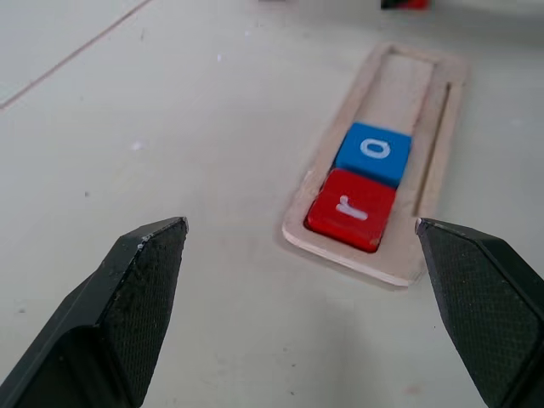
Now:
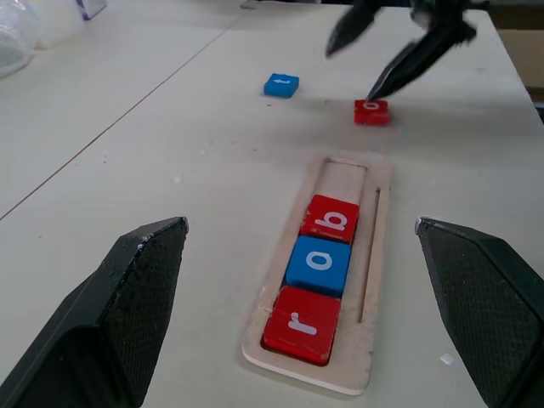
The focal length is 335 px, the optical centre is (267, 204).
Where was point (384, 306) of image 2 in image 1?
[445, 203]
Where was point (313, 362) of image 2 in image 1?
[360, 248]
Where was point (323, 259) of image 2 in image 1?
[380, 148]
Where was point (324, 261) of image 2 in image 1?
[380, 149]
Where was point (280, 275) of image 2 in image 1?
[329, 160]
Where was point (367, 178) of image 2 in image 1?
[436, 74]
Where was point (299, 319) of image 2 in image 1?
[349, 203]
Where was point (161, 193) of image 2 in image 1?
[200, 69]
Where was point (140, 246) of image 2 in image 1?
on the gripper
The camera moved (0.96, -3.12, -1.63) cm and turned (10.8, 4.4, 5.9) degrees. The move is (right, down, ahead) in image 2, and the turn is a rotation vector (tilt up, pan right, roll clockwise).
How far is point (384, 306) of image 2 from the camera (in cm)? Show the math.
Match in image 1: (445, 203)
Lens distortion: small
Corrected for the turn = (445, 203) rotated by (-10.8, -4.4, -5.9) degrees = (417, 249)
Parallax in y = 249 - 306 = -57 px
Pixels from centre = 249 - 204 = 45 px
Depth = (focal length × move down - pixels from centre × move ahead) / parallax = (335 × (-3.12) - 45 × (-1.63)) / (-57) = (-1045.2 - (-73.35)) / (-57) = -971.85 / (-57) = 17.1 cm
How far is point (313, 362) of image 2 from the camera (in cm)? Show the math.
Match in image 1: (360, 248)
Lens distortion: small
Corrected for the turn = (360, 248) rotated by (-10.8, -4.4, -5.9) degrees = (343, 304)
Parallax in y = 304 - 362 = -58 px
Pixels from centre = 304 - 204 = 100 px
Depth = (focal length × move down - pixels from centre × move ahead) / parallax = (335 × (-3.12) - 100 × (-1.63)) / (-58) = (-1045.2 - (-163)) / (-58) = -882.2 / (-58) = 15.2 cm
